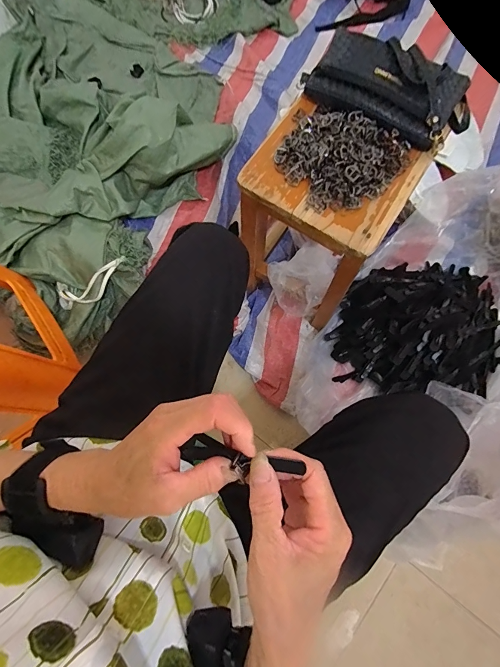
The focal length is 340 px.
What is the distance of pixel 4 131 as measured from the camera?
91.2 cm

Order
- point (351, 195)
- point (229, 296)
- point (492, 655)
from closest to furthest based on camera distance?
point (229, 296) < point (351, 195) < point (492, 655)

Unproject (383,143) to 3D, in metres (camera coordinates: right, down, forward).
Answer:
(0.193, -0.275, 0.496)

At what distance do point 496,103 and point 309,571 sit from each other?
4.414 feet

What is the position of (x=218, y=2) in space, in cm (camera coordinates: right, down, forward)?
(-10.1, -106.2, 110.0)

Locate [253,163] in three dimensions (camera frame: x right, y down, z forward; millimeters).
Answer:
(5, -252, 507)

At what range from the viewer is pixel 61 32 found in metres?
1.074

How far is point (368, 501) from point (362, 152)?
0.450 metres

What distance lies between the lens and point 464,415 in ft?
1.991

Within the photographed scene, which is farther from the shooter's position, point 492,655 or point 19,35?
point 19,35

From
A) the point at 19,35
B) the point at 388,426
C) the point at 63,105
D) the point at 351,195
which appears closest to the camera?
the point at 388,426

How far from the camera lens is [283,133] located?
0.517 meters

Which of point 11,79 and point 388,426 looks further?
point 11,79

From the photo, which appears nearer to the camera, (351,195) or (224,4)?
(351,195)

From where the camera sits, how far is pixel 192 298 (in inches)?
15.90

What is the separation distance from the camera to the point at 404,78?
490mm

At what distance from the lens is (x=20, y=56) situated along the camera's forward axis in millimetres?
1011

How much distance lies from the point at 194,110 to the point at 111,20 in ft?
1.526

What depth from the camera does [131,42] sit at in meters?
1.069

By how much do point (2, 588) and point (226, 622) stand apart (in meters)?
0.168

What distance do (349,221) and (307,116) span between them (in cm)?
18.5

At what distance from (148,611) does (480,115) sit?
1.375 m

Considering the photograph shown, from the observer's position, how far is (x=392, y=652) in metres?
0.687
